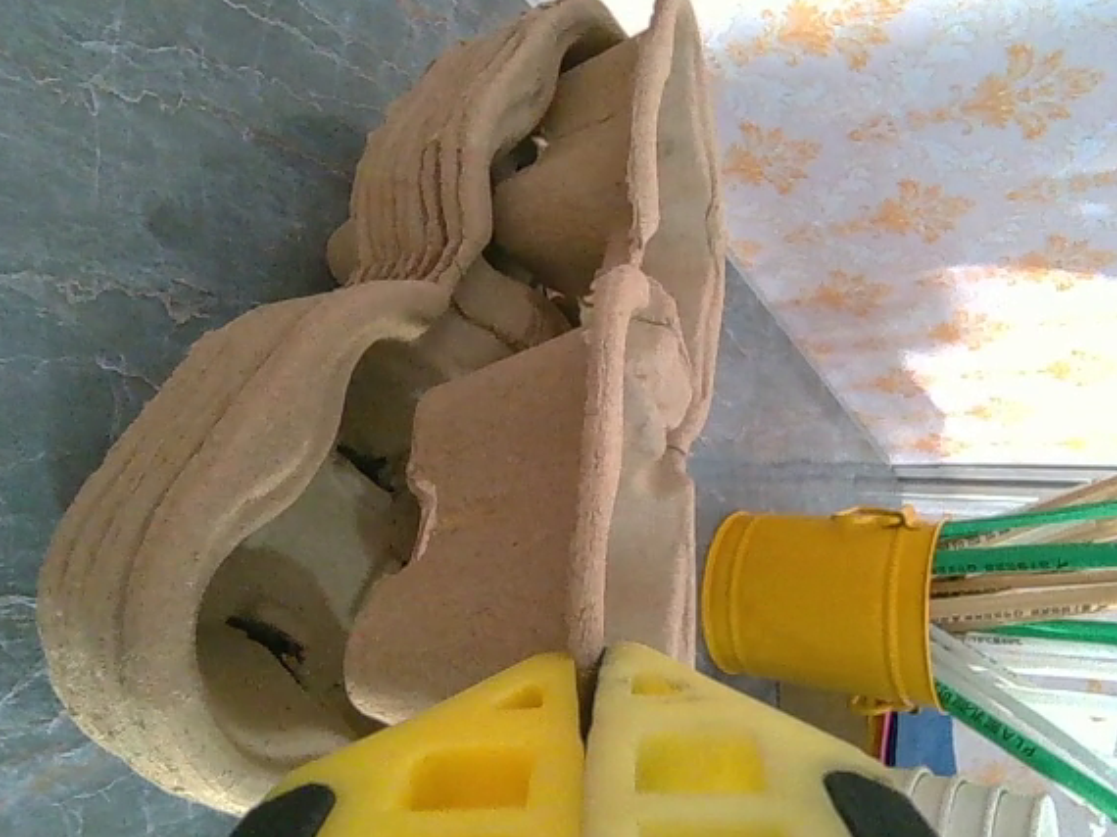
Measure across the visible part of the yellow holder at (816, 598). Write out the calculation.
Actual size ≈ 8.6 cm
Edge pixels: (819, 687), (822, 519)
Size in pixels = √((822 − 819)² + (687 − 519)²) = 168 px
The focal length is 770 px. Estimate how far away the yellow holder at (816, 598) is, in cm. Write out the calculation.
Depth = focal length × actual size ÷ size in pixels = 770 × 8.6 ÷ 168 = 39.4 cm
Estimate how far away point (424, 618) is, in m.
0.118
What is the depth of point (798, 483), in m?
0.534
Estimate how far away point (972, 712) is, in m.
0.358
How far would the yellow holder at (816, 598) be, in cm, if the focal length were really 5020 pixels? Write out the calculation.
Depth = focal length × actual size ÷ size in pixels = 5020 × 8.6 ÷ 168 = 257.0 cm
